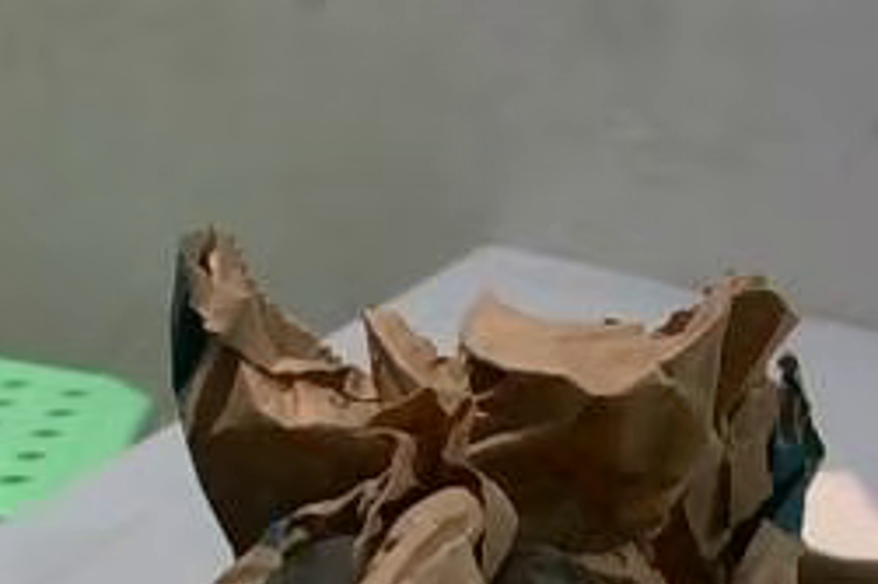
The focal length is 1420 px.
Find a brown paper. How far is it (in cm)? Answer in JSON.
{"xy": [610, 445], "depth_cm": 11.4}
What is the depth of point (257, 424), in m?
0.128
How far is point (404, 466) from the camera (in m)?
0.116
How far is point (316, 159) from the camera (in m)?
0.937
